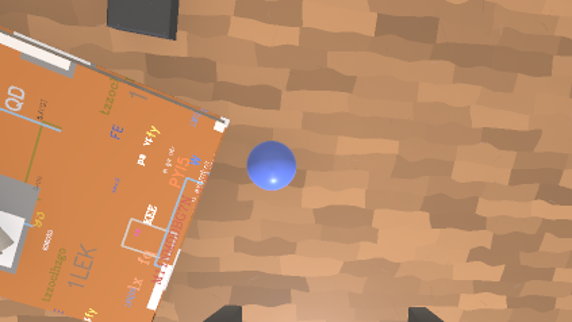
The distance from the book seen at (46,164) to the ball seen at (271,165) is 11.4 cm.
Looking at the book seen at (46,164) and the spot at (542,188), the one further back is the spot at (542,188).
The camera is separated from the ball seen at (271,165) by 22.4 cm.
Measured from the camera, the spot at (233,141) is 24.9 cm away.
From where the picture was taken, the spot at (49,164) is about 22.3 cm away.
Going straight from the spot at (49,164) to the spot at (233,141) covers 9.4 cm.
